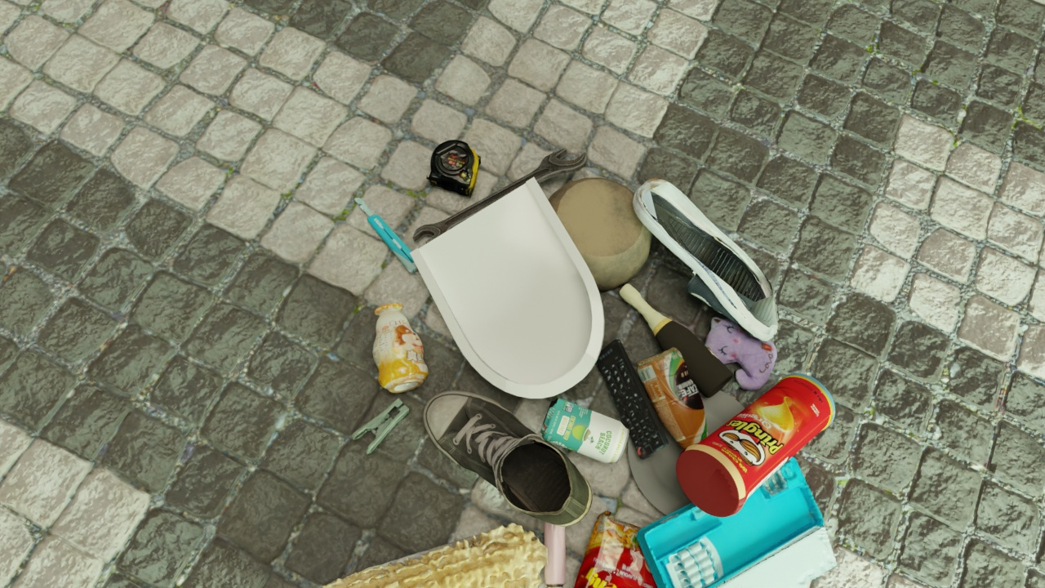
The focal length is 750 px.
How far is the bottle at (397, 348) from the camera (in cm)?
94.5
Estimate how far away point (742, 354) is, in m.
0.973
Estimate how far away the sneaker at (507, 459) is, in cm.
87.0
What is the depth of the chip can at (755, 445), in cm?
89.2
